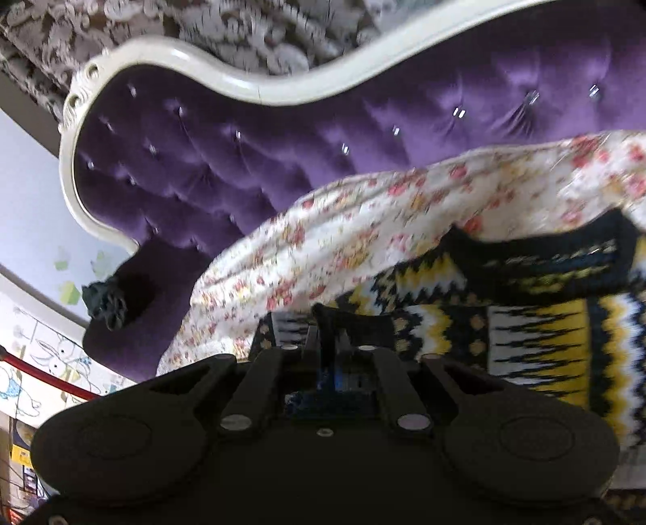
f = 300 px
Which is the more distant of the point at x=244, y=404 and the point at x=140, y=362?
the point at x=140, y=362
Which is the more distant of the point at x=264, y=514 and the point at x=93, y=151?
the point at x=93, y=151
Which is the more distant of the point at x=482, y=483 and the point at x=181, y=131?
the point at x=181, y=131
What's the camera's distance to the point at x=188, y=456?
about 44 mm
I'm wondering how far the point at x=140, y=362 is from the point at x=244, y=404.
about 605 mm
What distance is there between the point at x=93, y=151 and the point at x=482, y=483?
about 723 mm
